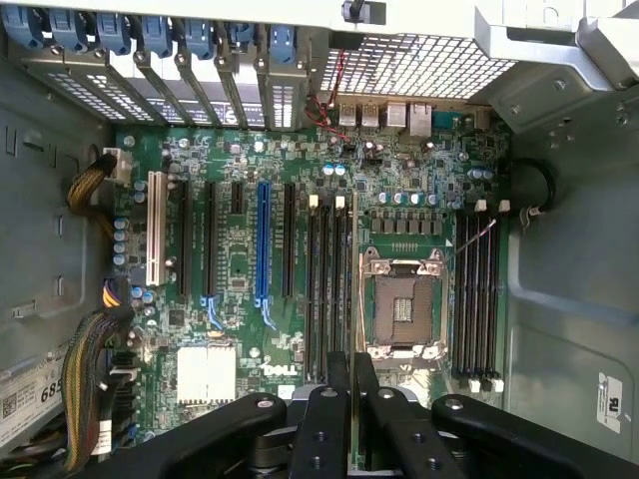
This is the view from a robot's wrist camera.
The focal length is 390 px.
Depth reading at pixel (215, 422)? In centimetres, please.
9.0 centimeters
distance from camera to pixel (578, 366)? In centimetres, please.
25.2 centimeters
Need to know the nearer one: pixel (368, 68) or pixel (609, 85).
Pixel (609, 85)
